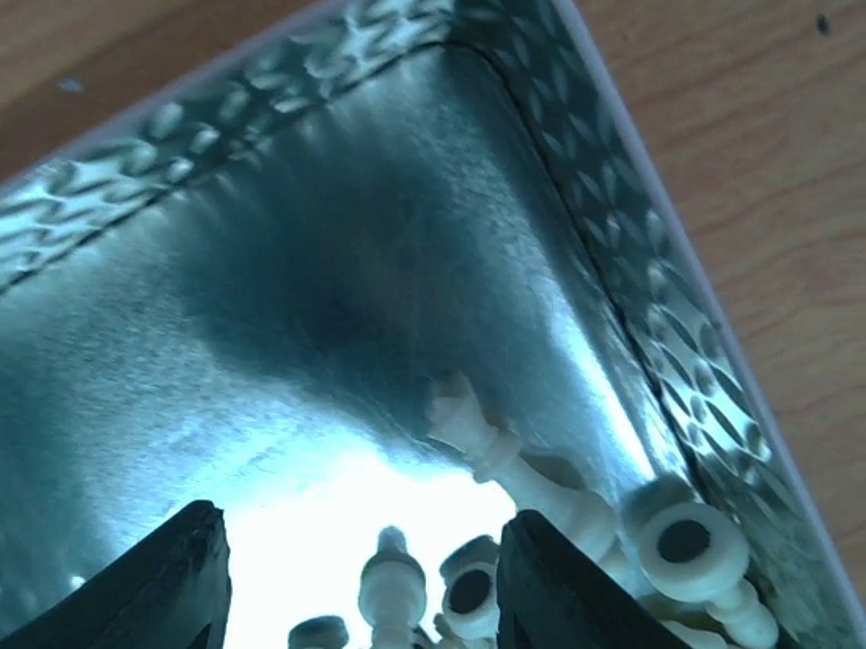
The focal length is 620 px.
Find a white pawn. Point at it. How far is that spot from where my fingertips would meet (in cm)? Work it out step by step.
Where the fingertips would meet: at (371, 531), depth ≈ 9.6 cm
White pawn: at (693, 552), depth ≈ 11.6 cm
Ahead = object depth - fingertip depth = 11.6 - 9.6 = 2.0 cm
Right of the fingertips ≈ 6.2 cm
Down from the fingertips ≈ 1.1 cm
Straight-line distance = √(ahead² + right² + down²) = √(2.0² + 6.2² + 1.1²) = 6.6 cm
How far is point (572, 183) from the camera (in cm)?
11.3
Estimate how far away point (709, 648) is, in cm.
12.1
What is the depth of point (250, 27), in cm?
12.5
